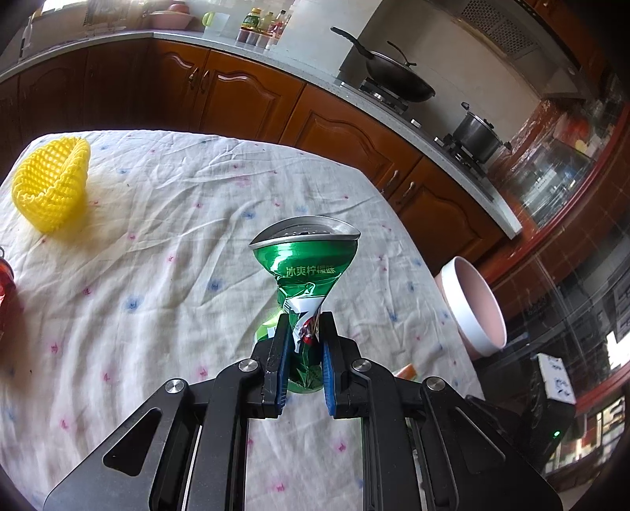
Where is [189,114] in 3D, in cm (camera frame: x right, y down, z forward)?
(-50.3, -63.8, 85.5)

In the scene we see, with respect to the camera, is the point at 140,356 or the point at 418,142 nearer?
the point at 140,356

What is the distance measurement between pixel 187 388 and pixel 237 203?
0.769 feet

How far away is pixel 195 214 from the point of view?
232 millimetres

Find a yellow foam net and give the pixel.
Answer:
(51, 185)

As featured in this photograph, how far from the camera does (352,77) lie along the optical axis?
86.6 centimetres

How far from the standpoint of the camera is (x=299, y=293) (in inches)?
3.51

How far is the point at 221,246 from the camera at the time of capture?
0.735ft

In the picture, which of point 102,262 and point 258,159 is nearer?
point 102,262

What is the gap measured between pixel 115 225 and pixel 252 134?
2.603 ft

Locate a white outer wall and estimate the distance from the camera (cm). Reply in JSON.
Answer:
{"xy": [461, 315], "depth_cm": 30.5}

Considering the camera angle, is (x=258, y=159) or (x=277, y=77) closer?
(x=258, y=159)

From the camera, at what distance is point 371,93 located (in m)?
0.78

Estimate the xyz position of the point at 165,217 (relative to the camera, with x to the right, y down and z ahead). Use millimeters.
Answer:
(-138, -41, 214)

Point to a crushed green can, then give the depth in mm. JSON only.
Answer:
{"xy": [305, 256], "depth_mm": 88}

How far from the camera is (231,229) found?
241 mm

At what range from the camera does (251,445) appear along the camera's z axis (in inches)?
5.11

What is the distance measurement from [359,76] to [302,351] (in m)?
1.21

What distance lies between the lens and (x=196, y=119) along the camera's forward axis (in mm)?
862

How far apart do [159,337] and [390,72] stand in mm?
1002
